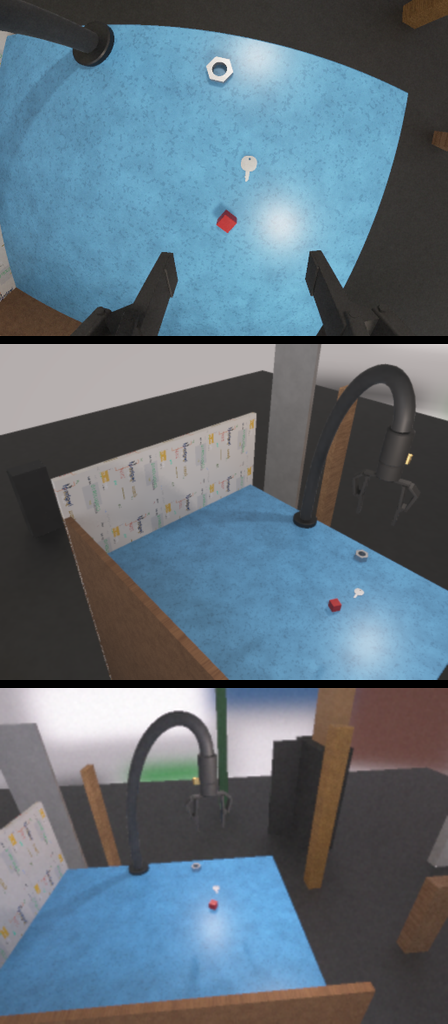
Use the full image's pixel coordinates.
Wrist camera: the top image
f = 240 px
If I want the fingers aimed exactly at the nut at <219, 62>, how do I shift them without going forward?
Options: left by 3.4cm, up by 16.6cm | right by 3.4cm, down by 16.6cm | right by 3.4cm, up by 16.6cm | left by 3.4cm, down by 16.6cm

left by 3.4cm, up by 16.6cm

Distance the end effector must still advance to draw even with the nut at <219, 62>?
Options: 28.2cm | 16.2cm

28.2cm

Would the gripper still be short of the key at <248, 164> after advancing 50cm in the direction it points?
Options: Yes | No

No

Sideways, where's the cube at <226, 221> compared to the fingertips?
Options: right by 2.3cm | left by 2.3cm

left by 2.3cm

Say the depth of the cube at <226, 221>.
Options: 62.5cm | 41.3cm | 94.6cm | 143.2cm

41.3cm

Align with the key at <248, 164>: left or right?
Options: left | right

right

